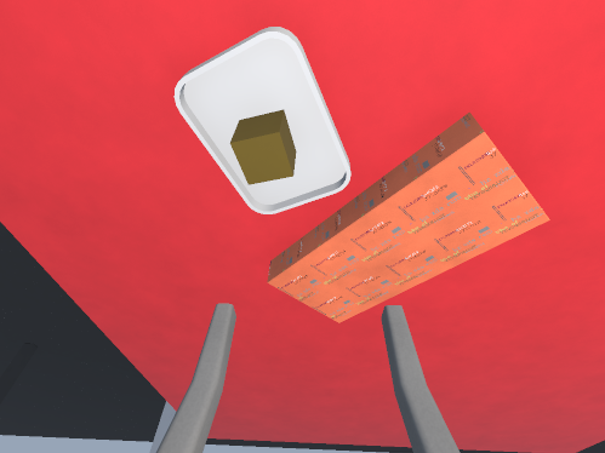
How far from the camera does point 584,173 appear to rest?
0.917 ft

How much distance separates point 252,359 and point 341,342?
16.3 cm

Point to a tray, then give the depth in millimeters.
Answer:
(257, 91), 242 millimeters

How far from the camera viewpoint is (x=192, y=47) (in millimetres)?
227

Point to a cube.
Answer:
(264, 147)

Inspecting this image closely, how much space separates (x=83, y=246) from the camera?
37.0cm

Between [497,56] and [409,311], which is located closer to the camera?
[497,56]

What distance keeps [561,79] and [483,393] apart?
0.584 metres

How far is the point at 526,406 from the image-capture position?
0.639 meters

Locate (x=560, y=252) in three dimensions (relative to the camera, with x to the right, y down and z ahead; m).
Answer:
(0.273, 0.029, 0.344)

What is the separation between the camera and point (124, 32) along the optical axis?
222 millimetres

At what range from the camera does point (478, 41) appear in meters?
0.218

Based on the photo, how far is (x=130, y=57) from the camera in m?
0.233

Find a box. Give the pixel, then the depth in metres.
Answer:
[410, 225], 0.284 metres

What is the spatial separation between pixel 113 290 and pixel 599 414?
0.940 meters

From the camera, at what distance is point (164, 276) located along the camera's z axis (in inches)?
15.84

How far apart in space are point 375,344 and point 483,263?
215mm

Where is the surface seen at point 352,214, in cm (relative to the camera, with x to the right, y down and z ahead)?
(4.5, -0.9, 29.3)

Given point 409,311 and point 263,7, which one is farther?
point 409,311
